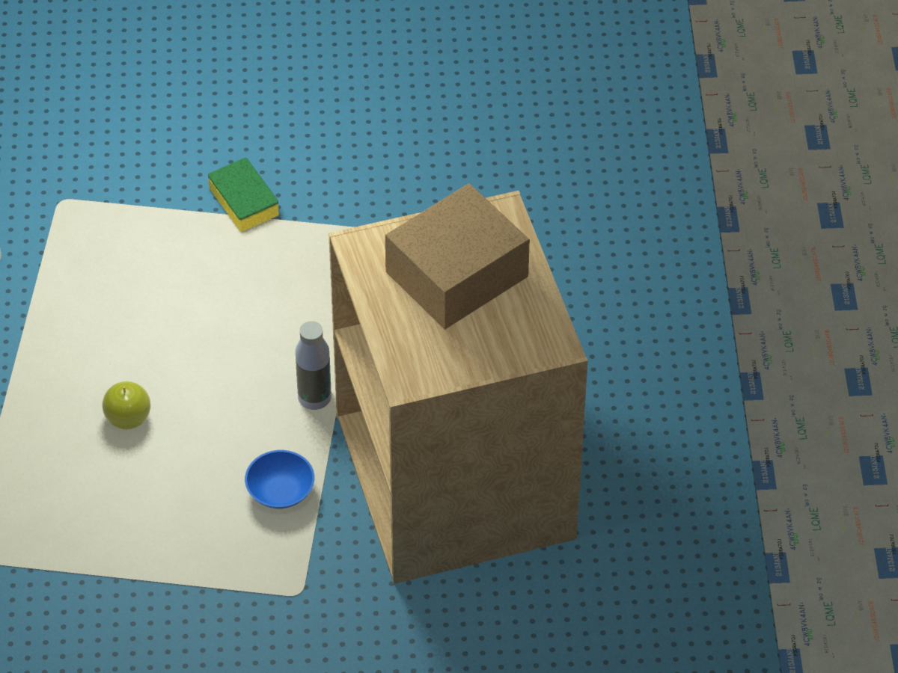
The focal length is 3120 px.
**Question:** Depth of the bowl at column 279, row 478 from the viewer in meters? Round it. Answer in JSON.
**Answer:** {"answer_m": 4.1}

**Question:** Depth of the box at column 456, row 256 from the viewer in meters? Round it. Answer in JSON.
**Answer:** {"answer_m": 3.7}

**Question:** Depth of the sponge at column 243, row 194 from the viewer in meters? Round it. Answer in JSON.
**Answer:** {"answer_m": 4.3}

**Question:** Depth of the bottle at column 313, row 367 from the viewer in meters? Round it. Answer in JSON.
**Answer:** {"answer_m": 4.1}

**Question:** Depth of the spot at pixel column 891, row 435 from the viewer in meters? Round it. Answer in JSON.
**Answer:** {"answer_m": 5.0}

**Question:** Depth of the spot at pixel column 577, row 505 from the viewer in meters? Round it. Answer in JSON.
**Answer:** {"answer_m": 4.0}

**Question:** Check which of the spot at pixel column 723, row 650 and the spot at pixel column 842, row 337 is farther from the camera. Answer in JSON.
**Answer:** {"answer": "spot at pixel column 842, row 337"}

